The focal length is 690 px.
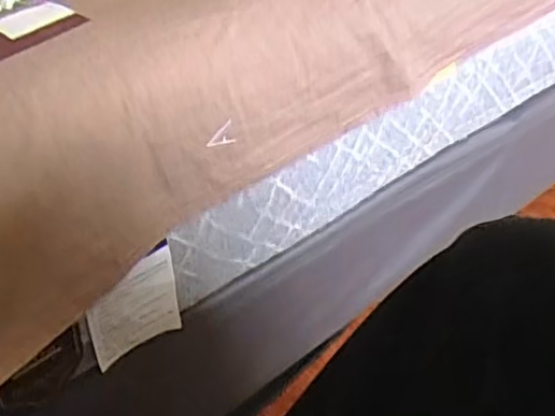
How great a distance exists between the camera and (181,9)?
0.52 metres

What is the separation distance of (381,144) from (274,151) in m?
0.14

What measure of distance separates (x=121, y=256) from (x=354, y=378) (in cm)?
18.1

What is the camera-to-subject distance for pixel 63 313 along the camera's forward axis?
0.45 meters

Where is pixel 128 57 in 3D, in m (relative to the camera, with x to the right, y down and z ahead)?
(-0.103, -0.104, 0.464)

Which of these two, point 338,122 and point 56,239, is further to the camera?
point 338,122

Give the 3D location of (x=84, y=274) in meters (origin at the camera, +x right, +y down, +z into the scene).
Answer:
(-0.131, 0.045, 0.458)

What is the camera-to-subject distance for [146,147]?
1.581 feet

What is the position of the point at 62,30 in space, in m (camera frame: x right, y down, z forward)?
(-0.157, -0.129, 0.487)

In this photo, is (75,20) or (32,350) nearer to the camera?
(32,350)

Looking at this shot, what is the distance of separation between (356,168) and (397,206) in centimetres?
13.1

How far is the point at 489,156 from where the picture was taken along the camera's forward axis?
2.811ft

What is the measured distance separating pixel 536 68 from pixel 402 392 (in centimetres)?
52.5

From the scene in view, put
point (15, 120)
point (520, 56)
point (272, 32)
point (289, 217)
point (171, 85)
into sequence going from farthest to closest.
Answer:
point (520, 56)
point (289, 217)
point (272, 32)
point (171, 85)
point (15, 120)

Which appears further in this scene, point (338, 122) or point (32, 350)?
point (338, 122)

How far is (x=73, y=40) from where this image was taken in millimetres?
473

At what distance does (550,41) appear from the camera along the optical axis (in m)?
0.84

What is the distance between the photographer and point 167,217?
518mm

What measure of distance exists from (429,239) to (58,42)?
522mm

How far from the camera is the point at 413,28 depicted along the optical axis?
2.135 ft

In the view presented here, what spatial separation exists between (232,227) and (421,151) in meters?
0.26

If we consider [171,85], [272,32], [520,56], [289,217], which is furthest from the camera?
[520,56]

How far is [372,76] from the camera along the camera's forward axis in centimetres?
62.5
